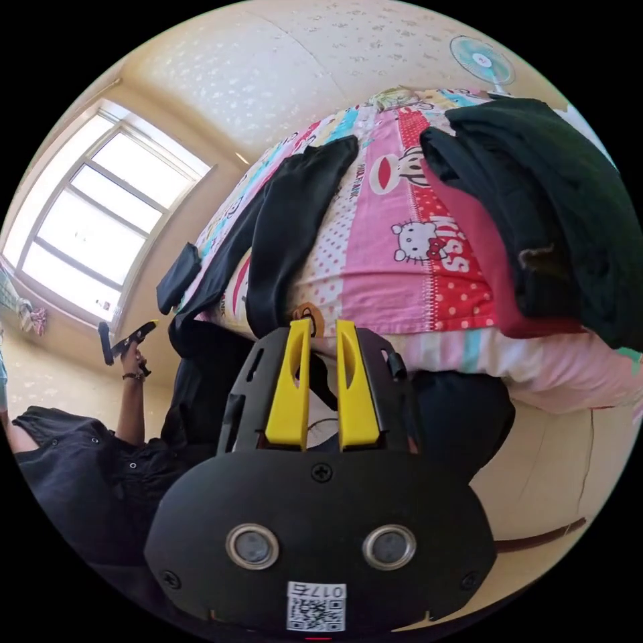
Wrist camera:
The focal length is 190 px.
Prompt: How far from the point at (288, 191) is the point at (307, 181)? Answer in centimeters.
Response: 7.5 cm

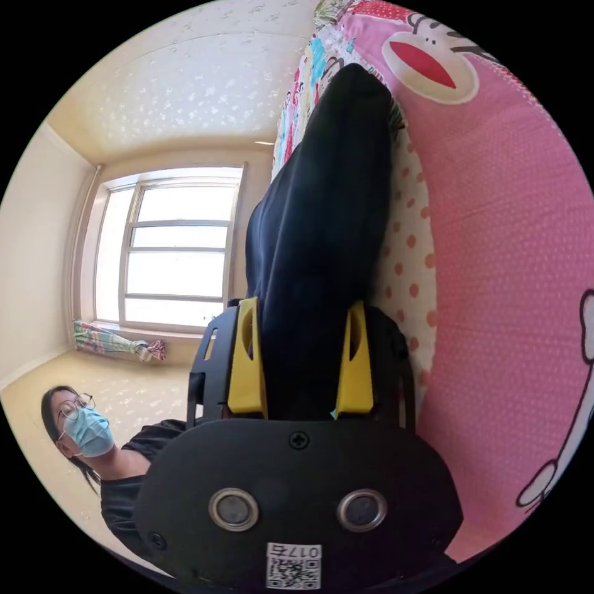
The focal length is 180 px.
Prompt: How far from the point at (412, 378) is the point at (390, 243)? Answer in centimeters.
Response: 8.1 cm

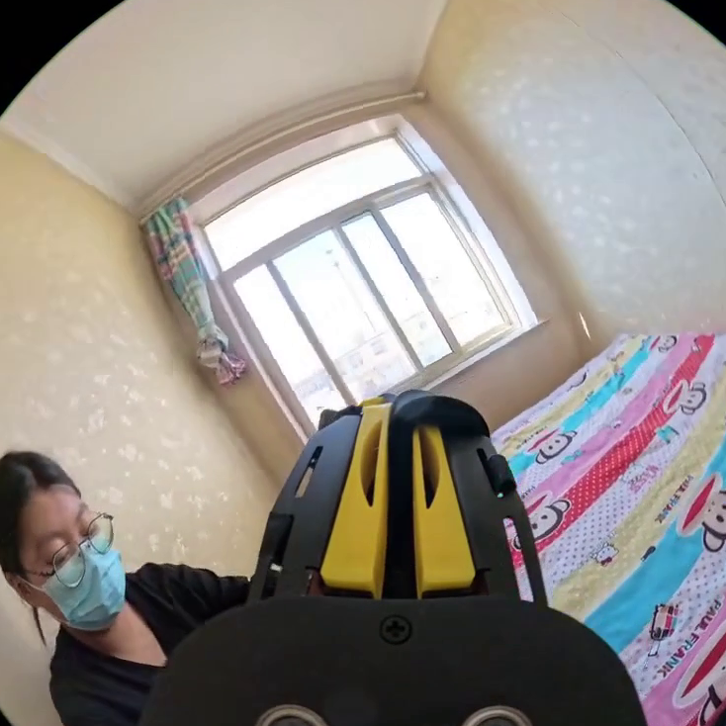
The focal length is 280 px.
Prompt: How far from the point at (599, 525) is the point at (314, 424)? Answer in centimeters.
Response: 164.2 cm

